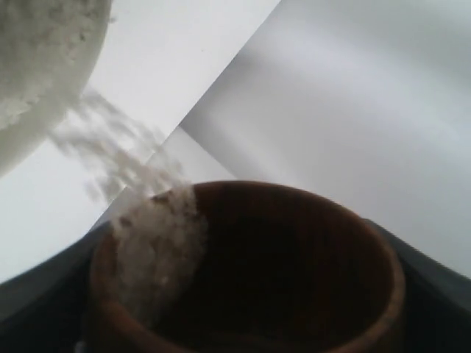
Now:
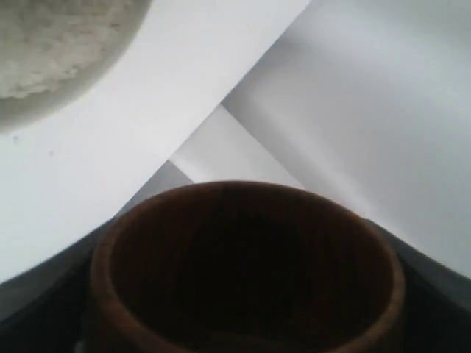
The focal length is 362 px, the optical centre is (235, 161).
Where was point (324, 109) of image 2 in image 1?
[283, 124]
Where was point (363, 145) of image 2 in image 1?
[323, 157]
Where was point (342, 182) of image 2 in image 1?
hidden
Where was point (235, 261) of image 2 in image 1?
[201, 329]
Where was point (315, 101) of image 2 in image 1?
[274, 116]
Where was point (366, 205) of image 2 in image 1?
hidden
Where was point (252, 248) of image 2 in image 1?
[217, 313]
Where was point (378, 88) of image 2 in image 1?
[333, 101]
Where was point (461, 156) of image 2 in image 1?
[414, 163]
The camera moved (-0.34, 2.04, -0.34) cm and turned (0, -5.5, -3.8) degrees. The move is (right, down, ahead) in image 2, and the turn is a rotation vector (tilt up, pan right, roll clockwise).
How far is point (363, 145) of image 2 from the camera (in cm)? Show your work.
In image 1: (323, 157)
Lens distortion: small
With the camera's turn undone = (323, 157) rotated by (0, 5.5, 3.8) degrees = (361, 164)
Disparity in y = 164 - 145 = 19 px
Pixels from centre = 164 - 161 = 3 px
Depth = (focal length * move down - pixels from centre * move ahead) / disparity = (362 * 2.04 - 3 * (-0.34)) / 19 = (738.48 - (-1.02)) / 19 = 739.5 / 19 = 38.9 cm
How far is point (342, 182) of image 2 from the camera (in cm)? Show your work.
In image 1: hidden, so can't triangulate
Depth ~ 37.6 cm
